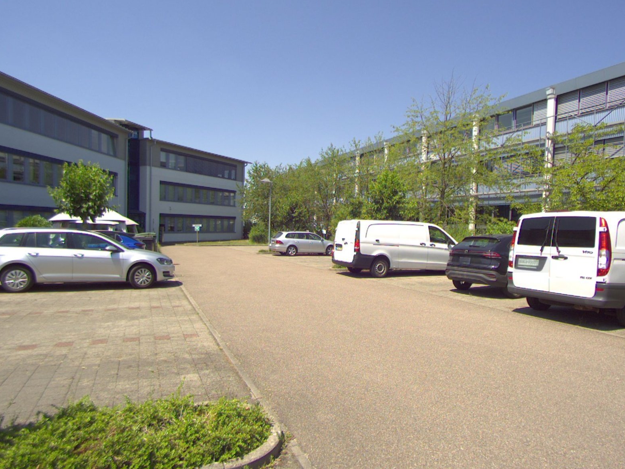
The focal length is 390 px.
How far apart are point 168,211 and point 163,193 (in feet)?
6.02

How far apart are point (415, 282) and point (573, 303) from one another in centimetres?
481

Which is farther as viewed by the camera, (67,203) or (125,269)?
(67,203)

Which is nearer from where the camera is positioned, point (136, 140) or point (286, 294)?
point (286, 294)

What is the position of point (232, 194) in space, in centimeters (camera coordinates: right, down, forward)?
(-1035, -496, 5086)

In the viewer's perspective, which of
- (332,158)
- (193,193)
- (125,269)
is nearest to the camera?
(125,269)

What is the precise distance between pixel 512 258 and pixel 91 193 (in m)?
11.4

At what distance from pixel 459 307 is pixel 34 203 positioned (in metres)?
27.4

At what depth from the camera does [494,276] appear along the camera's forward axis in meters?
9.19

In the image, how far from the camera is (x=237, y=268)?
14.3 m

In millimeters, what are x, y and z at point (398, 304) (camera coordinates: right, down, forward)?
(1745, 1354, 7999)

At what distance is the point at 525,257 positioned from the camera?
291 inches

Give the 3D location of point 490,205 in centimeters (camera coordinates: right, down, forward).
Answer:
(1316, -208, 2915)

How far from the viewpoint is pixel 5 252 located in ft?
29.4

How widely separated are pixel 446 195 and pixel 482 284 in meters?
16.8

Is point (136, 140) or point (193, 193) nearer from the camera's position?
point (136, 140)

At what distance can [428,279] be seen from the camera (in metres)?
11.9

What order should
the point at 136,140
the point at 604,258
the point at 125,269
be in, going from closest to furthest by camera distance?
1. the point at 604,258
2. the point at 125,269
3. the point at 136,140

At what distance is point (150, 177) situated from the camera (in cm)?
3918

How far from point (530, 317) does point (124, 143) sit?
36825mm

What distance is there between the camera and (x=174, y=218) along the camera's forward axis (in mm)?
42308

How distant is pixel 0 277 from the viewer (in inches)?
348

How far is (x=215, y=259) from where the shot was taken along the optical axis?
18196mm
